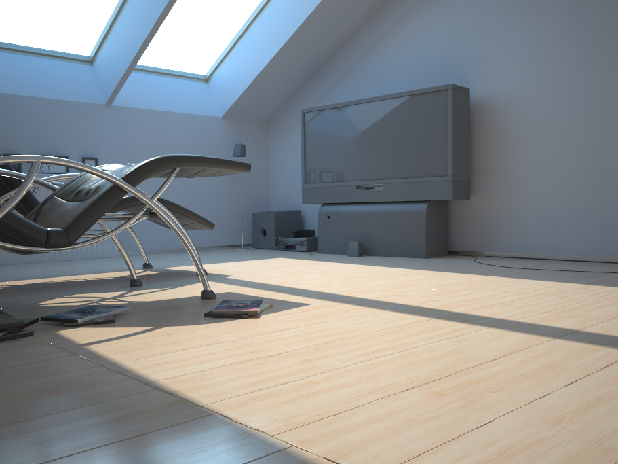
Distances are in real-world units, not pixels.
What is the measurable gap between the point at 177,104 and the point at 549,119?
378cm

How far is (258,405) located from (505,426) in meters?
0.52

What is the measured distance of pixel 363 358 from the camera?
1.74m

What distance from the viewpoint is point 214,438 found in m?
1.14

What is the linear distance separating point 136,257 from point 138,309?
323 cm

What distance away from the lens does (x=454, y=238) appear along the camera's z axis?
17.9 ft

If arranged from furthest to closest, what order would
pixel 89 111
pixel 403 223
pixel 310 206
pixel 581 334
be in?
pixel 310 206 → pixel 89 111 → pixel 403 223 → pixel 581 334

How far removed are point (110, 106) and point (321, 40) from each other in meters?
2.23

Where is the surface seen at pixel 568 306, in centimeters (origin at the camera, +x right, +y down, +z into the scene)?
(111, 32, 260)

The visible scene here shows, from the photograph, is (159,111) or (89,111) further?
(159,111)

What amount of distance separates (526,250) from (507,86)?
1.37 metres

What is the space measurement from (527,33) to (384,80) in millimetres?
1496

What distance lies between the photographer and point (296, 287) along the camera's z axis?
335 cm

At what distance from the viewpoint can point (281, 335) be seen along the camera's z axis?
81.4 inches

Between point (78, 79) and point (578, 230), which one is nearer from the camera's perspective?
point (578, 230)

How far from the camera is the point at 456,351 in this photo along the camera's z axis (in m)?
1.81

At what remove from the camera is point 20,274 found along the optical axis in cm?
431

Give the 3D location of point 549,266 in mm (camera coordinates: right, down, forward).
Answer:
(1710, 246, 4299)

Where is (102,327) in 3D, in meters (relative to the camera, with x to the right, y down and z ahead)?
(-0.78, 0.36, 2.26)

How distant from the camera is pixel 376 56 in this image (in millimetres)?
6055

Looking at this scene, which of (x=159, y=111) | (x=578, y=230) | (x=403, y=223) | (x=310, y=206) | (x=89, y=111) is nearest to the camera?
(x=578, y=230)

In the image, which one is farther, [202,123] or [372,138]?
[202,123]

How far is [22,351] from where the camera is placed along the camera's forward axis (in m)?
1.88
